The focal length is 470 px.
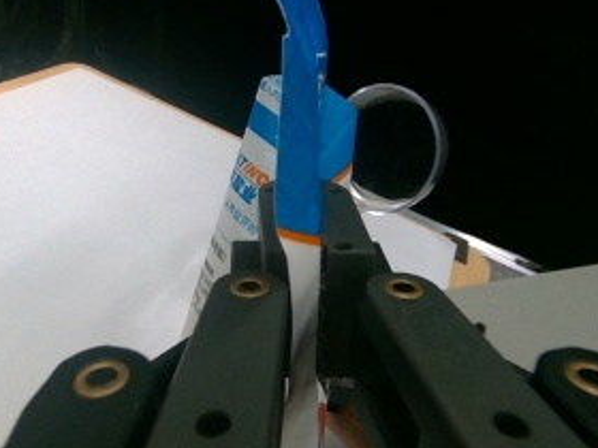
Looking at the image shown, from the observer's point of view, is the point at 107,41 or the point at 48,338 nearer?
the point at 48,338

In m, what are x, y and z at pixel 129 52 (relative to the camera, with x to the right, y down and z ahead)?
(-0.564, -0.571, 1.507)

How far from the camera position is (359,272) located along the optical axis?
0.086 m

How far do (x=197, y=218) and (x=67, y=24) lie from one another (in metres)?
1.385

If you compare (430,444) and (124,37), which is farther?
(124,37)

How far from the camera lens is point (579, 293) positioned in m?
0.165

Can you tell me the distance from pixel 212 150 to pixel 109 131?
0.111m

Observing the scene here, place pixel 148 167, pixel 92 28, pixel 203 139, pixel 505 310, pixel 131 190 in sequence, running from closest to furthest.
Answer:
pixel 505 310 < pixel 131 190 < pixel 148 167 < pixel 203 139 < pixel 92 28

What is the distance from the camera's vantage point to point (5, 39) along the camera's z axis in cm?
164.1

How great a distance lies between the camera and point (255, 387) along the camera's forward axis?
0.185ft

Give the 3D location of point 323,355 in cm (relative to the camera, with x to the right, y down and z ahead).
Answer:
(0.5, 2.5, 8.8)

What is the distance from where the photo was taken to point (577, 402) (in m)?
0.058

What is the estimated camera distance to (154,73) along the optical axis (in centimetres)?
152.3

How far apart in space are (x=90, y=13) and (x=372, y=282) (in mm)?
1668

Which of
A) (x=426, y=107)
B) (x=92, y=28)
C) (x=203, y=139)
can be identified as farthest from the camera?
(x=92, y=28)

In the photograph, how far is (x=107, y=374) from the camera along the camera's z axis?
0.197 feet

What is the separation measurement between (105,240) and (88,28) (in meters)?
1.380

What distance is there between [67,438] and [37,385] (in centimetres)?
25.9

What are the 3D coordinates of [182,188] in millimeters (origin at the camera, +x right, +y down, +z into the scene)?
(-113, -34, 444)

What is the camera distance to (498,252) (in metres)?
1.633

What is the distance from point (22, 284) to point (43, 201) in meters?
0.093

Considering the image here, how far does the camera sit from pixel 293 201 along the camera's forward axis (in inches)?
3.48

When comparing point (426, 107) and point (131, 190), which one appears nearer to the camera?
point (426, 107)
